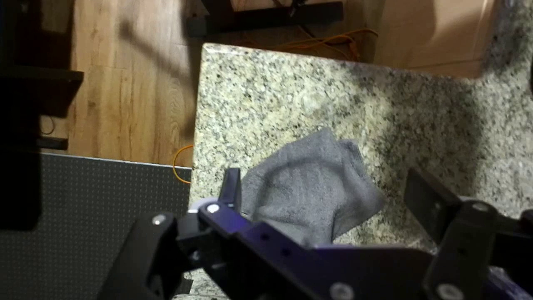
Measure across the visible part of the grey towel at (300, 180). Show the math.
Physical span: about 20.1 cm
Opposite edges: (279, 149), (338, 236)
Span in the image = sqrt((338 - 279)^2 + (236 - 149)^2) = 105 px
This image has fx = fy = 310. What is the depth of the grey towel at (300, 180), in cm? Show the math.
Distance = focal length * physical span / span in the image = 310 * 20.1 / 105 = 59.3 cm
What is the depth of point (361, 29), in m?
1.398
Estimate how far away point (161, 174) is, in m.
1.484
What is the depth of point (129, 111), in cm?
144.8
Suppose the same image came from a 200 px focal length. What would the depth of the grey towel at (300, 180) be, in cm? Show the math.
Distance = focal length * physical span / span in the image = 200 * 20.1 / 105 = 38.3 cm
